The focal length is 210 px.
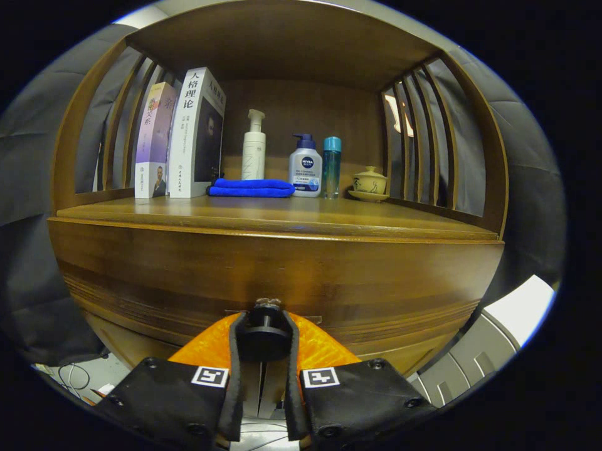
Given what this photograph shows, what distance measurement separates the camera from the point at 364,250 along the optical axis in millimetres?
133

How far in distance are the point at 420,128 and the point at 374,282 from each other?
0.364 meters

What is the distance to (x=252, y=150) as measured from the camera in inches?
13.77

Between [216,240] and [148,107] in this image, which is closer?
[216,240]

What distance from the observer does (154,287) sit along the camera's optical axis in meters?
0.125

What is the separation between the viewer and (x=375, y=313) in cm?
14.7

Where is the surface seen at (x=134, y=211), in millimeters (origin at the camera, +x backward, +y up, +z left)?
(-132, 16, 139)

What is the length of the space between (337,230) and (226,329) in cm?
9.9

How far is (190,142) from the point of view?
0.236 meters

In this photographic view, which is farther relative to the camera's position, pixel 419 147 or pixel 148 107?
pixel 419 147

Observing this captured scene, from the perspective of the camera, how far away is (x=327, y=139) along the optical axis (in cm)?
37.2

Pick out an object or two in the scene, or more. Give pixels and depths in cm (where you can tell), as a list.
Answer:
- tall white pump bottle (254, 147): 34.9 cm
- countertop (277, 216)
- folded blue cloth (252, 187): 31.1 cm
- slim teal bottle (331, 166): 38.4 cm
- round dark knob (263, 332): 10.0 cm
- saucer (369, 197): 40.1 cm

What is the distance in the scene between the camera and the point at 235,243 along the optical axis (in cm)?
12.3

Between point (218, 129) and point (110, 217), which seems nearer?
point (110, 217)

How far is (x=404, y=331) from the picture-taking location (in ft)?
0.514

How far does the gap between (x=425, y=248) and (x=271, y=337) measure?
131 millimetres

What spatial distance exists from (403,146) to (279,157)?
0.946 feet

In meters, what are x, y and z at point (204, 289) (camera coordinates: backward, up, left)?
(-0.128, -0.053, 0.068)
